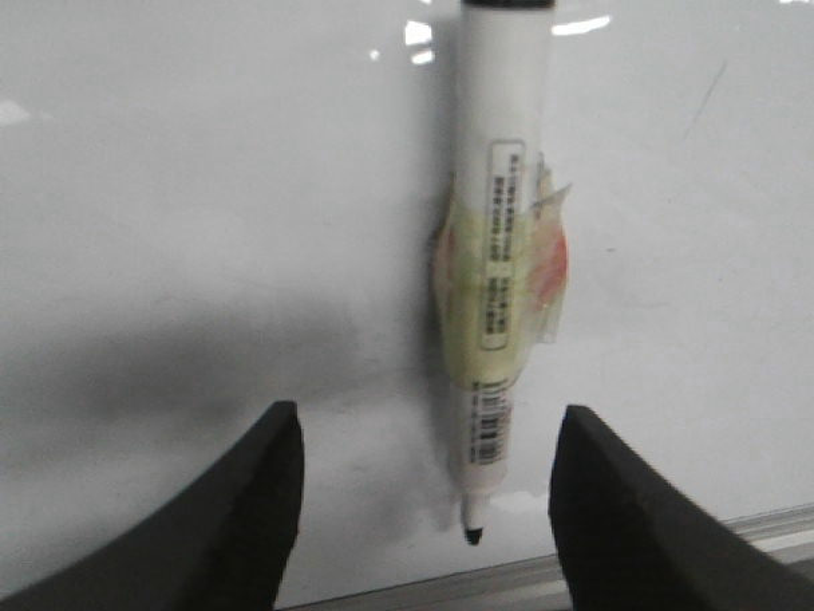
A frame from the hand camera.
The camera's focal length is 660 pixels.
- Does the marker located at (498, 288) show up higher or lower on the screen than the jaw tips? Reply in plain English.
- The marker located at (498, 288) is higher in the 2D image.
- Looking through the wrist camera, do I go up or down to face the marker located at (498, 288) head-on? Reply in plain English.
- That's a move up.
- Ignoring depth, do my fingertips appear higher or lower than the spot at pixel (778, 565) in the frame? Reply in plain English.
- In the frame, the fingertips appear higher than the spot at pixel (778, 565).
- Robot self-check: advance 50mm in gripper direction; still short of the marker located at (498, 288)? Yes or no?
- no
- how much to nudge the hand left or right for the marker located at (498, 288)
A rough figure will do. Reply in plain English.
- Estimate: 14mm to the right.
